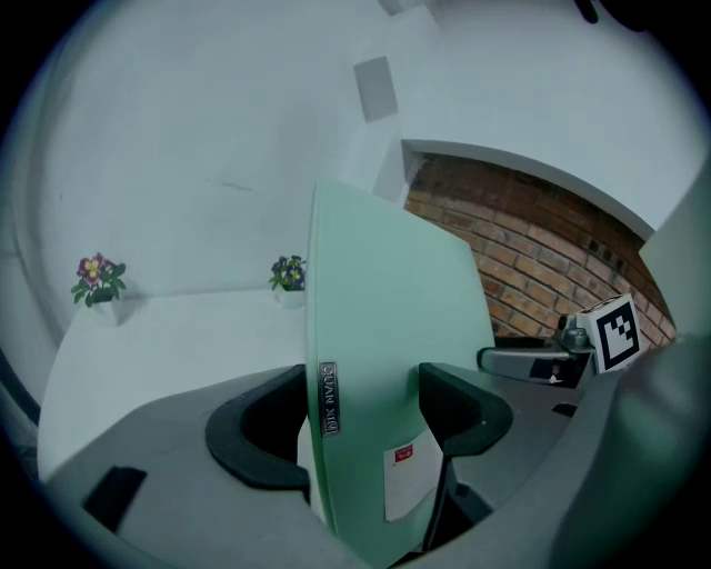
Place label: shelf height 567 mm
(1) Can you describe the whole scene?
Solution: A pale green panel with a small metal nameplate stands between the dark fingers of a gripper. Behind it is a white surface with two small potted flowers against a white wall. A brick wall is on the right, with a black-and-white square marker in front of it.
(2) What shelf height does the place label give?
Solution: 567 mm
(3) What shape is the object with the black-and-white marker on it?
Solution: Like a cube
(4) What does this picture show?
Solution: A fisheye view from a gripper shows its dark fingers around a pale green panel, with a white surface and a brick wall beyond.
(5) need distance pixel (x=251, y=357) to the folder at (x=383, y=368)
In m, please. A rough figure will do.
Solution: 0.33 m.
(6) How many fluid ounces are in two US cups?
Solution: There are 16 US fluid ounces in two US cups.
